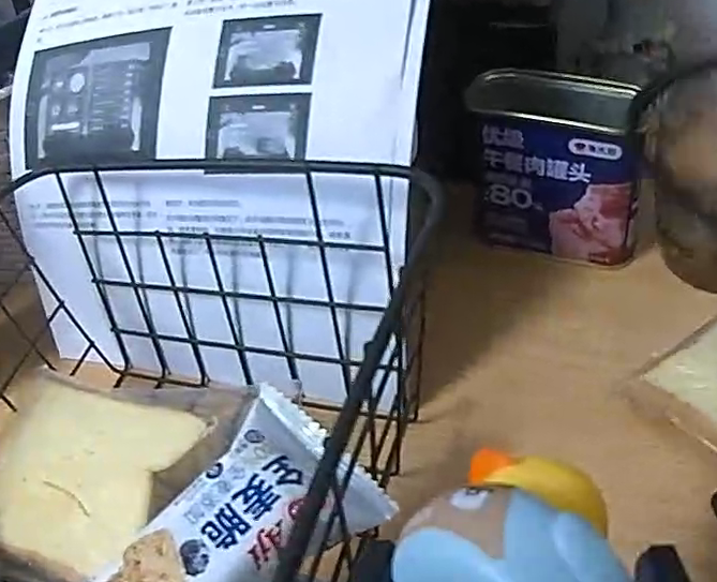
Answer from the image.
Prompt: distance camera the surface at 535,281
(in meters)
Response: Approximately 0.340 m

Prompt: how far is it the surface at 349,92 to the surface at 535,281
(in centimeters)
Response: Approximately 14.9 cm

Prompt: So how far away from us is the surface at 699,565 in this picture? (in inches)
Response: Approximately 8.3 in

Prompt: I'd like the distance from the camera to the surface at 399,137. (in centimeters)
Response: Approximately 25.3 cm

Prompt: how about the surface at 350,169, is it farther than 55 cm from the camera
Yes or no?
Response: No

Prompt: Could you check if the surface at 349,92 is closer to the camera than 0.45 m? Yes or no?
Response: Yes

